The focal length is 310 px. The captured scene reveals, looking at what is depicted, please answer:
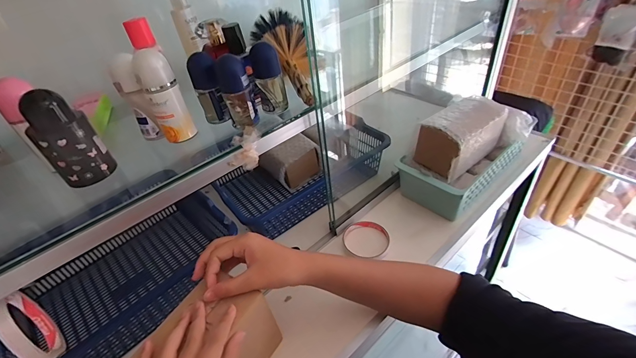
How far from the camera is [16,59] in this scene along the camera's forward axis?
0.444 meters

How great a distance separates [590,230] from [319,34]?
2247 millimetres

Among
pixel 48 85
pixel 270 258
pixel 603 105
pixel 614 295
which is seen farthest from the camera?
pixel 614 295

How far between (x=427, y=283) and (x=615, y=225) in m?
2.225

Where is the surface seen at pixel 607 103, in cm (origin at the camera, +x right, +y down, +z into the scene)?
(126.0, -32.7, 135.3)

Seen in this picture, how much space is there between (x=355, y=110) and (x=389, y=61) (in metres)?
1.015

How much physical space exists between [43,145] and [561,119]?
1.798 m

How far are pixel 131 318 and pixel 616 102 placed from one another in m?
1.885

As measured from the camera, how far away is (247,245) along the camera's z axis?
14.76 inches

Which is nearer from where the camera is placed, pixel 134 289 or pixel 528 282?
pixel 134 289

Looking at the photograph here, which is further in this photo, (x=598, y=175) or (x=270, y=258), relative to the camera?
(x=598, y=175)

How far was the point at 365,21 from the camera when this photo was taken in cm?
181.6

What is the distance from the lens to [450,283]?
1.365 ft

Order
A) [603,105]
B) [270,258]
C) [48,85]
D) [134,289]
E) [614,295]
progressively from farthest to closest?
[614,295] → [603,105] → [134,289] → [48,85] → [270,258]

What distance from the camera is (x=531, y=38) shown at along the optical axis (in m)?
1.353

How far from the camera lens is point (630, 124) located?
1.339 meters

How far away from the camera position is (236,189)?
696mm

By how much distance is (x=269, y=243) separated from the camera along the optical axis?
15.09 inches

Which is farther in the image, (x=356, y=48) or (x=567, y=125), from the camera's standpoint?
(x=356, y=48)

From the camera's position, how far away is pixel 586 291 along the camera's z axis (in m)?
1.608

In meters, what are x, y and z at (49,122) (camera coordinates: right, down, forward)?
(-0.265, -0.055, 0.307)

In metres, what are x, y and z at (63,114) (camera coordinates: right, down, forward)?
(-0.260, -0.066, 0.317)

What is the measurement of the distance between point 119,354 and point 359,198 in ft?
1.528
